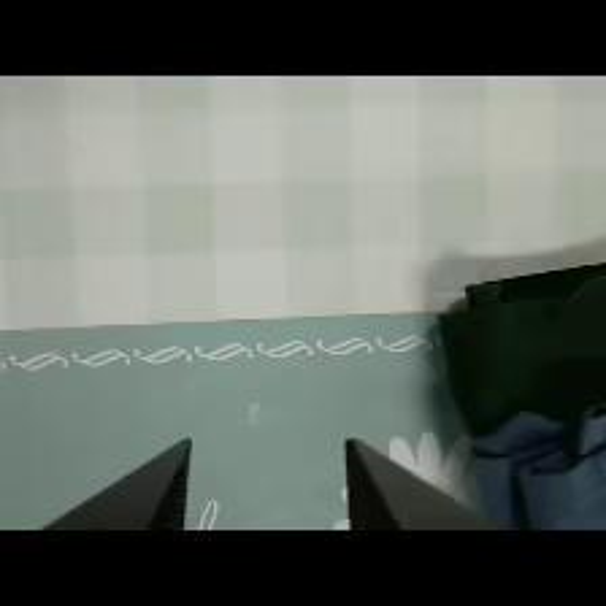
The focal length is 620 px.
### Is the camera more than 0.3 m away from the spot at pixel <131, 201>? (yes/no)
Yes

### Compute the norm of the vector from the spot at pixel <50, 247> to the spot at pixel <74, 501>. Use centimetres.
15.1 cm

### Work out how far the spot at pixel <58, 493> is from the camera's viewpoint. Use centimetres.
37.0 cm

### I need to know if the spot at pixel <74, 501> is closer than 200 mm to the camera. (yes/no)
No

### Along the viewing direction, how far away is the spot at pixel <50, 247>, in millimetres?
362 mm

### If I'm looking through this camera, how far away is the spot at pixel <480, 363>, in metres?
0.338 m

